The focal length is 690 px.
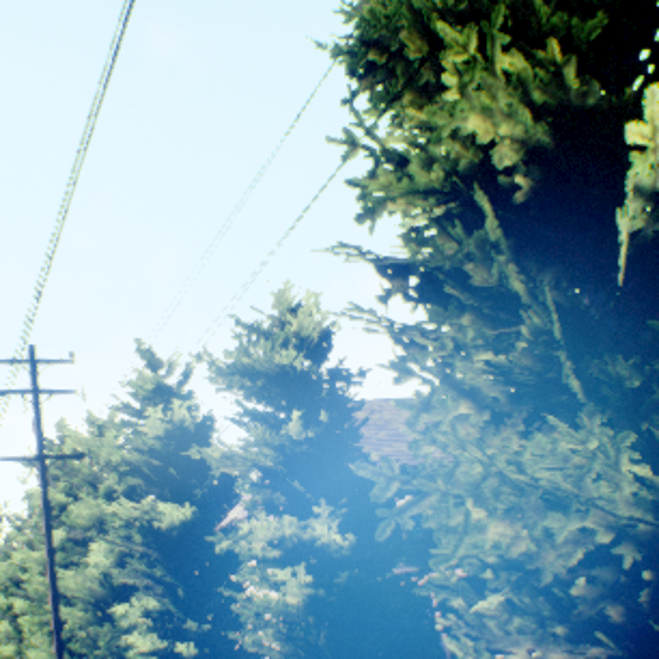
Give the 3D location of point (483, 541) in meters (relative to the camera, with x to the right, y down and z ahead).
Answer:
(1.24, 1.77, 5.58)

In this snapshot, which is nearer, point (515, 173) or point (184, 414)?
point (515, 173)

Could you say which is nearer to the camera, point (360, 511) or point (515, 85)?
point (515, 85)

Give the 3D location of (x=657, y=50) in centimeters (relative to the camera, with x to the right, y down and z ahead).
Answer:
(283, -236, 679)

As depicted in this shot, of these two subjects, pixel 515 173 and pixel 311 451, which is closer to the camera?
pixel 515 173

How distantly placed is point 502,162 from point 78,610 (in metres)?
16.6

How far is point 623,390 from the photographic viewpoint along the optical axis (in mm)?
4683

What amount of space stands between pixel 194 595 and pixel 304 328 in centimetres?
686

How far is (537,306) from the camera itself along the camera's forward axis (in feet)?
18.0

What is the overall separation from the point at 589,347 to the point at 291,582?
4.80m

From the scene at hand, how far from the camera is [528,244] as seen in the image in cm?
615

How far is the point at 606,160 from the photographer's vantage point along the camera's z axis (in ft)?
18.6

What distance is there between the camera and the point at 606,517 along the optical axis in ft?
14.6

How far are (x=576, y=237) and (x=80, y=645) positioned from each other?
16865 mm

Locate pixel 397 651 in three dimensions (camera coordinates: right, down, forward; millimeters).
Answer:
(927, 4479, 9089)

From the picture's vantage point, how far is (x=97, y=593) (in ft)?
57.0

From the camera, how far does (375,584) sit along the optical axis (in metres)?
9.14

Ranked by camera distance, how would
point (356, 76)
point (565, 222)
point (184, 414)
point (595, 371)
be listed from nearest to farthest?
1. point (595, 371)
2. point (565, 222)
3. point (356, 76)
4. point (184, 414)

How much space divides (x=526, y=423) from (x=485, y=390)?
18.9 inches

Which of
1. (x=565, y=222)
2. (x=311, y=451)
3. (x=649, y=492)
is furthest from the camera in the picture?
(x=311, y=451)

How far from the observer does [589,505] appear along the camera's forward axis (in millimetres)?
4415

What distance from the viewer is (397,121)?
315 inches

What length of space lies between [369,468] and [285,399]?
398 cm
